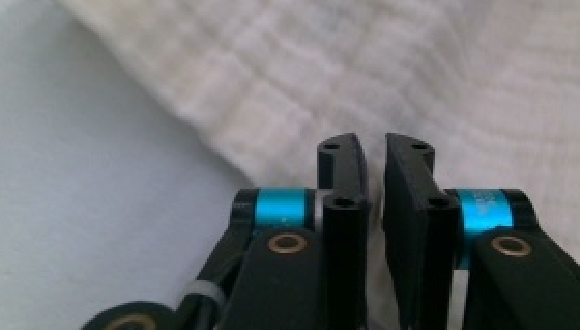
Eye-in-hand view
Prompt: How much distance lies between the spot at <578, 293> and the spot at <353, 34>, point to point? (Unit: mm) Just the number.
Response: 96

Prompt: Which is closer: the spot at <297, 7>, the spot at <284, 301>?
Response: spot at <284, 301>

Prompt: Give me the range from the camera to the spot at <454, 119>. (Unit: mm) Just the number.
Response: 123

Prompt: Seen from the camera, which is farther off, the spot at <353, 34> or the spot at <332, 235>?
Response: spot at <353, 34>

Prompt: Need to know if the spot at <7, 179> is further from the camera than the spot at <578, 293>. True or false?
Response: True.

